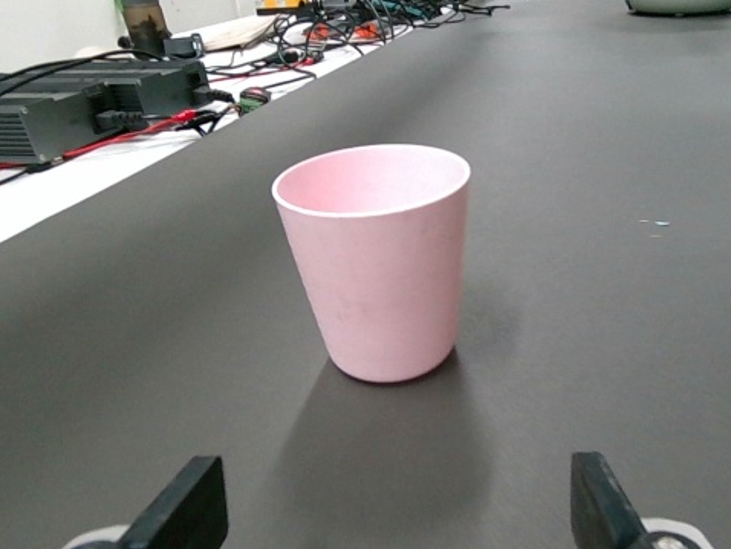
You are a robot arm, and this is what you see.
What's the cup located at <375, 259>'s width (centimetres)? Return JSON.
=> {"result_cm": 6.5}
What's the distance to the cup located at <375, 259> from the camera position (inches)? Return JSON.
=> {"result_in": 8.3}
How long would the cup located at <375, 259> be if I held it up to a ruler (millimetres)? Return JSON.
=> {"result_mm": 103}
